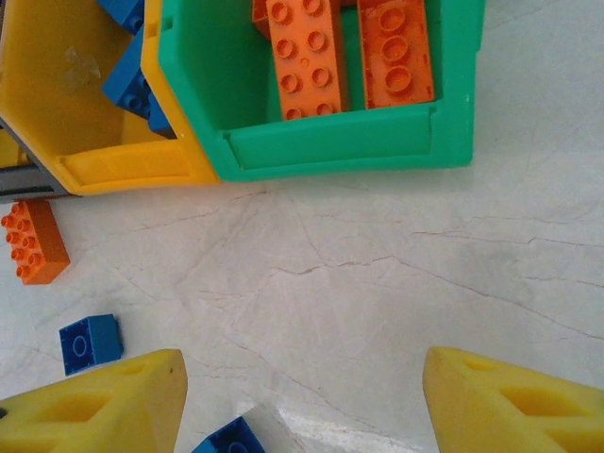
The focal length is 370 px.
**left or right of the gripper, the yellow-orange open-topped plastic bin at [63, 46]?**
left

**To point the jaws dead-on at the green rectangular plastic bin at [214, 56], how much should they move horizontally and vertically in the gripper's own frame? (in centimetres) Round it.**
left: 4 and up: 7

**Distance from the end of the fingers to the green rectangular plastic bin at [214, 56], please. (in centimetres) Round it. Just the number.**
15

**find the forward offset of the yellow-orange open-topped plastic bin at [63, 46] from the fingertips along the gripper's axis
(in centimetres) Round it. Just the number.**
19

